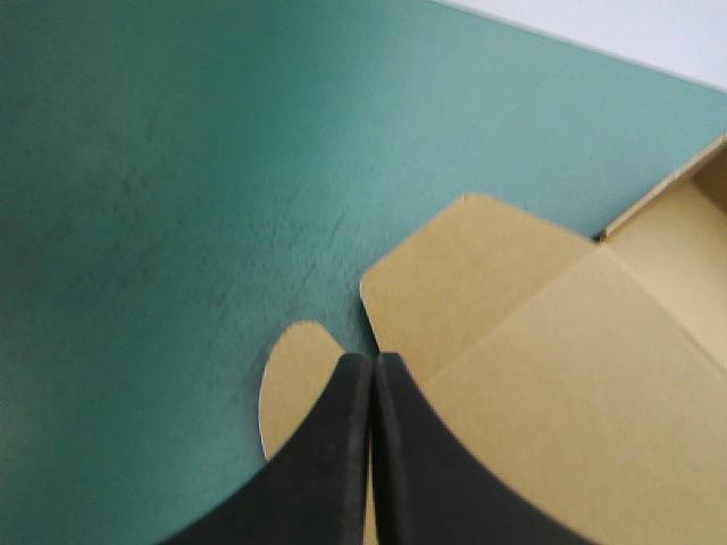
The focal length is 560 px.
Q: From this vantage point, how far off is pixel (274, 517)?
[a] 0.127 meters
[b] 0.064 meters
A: [b] 0.064 meters
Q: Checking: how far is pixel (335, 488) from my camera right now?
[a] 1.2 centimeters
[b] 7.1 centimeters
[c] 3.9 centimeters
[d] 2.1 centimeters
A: [b] 7.1 centimeters
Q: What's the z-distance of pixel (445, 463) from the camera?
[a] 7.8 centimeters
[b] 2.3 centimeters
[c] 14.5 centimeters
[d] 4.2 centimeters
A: [a] 7.8 centimeters
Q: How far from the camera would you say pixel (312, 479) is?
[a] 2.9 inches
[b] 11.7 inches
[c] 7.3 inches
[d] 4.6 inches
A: [a] 2.9 inches
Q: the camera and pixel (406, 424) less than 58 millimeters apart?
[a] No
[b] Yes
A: [a] No
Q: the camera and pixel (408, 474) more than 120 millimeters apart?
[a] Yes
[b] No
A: [b] No
